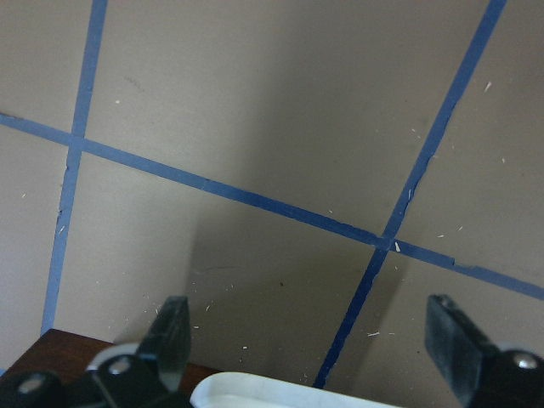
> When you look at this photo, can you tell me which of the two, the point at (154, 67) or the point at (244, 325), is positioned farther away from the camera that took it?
point at (244, 325)
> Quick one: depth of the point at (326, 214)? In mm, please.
294
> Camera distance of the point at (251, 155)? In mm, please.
284
